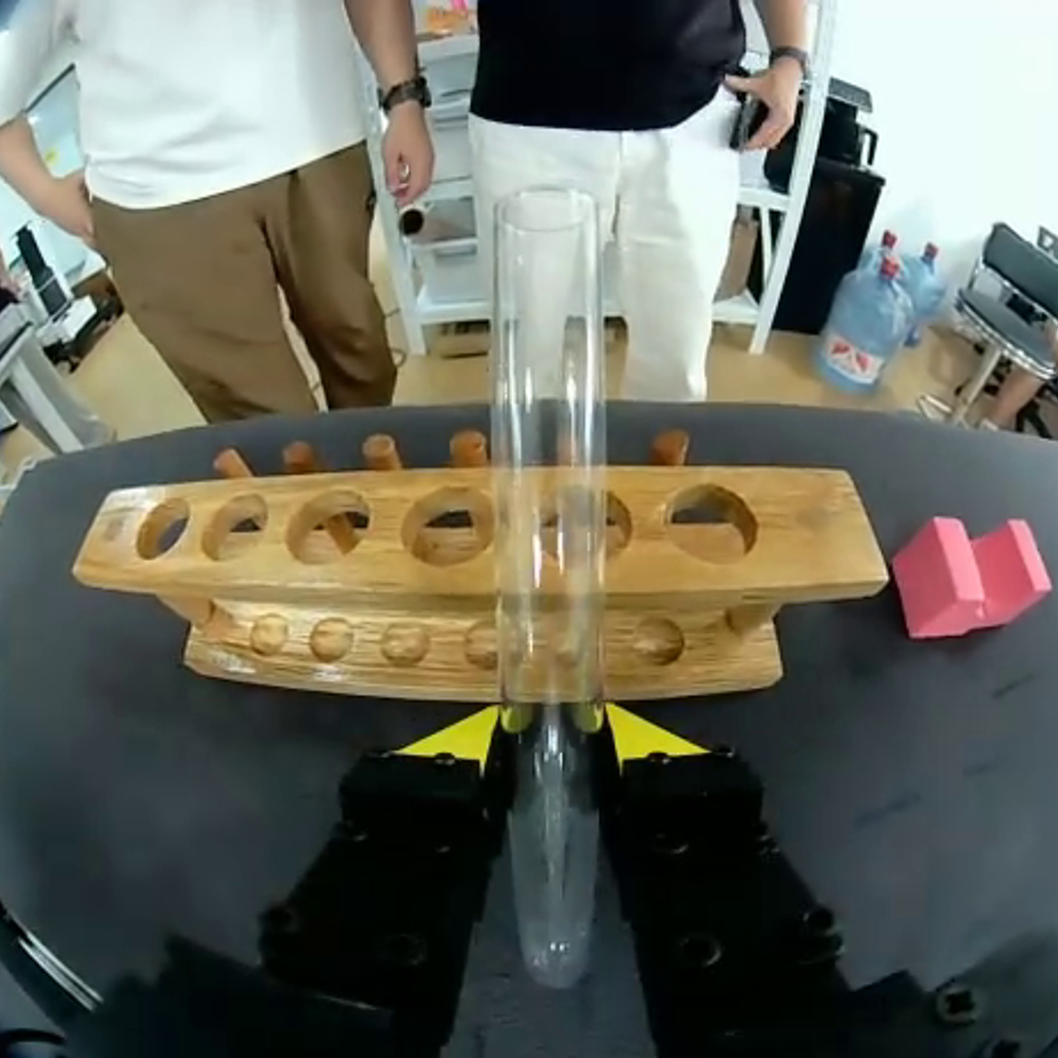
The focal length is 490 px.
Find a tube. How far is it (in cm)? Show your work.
Pixel: (547, 411)
Edges: (499, 588), (602, 588)
Span in pixels = 602 − 499 = 103 px
Actual span ≈ 1.9 cm
Distance = focal length × actual span ÷ span in pixels = 490 × 1.9 ÷ 103 = 9.0 cm
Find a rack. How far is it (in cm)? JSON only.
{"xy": [430, 304], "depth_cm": 135.7}
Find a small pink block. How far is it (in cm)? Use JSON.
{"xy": [935, 572], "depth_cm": 16.4}
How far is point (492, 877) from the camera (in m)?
0.128
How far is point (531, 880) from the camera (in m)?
0.087
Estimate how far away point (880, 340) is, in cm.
119.5
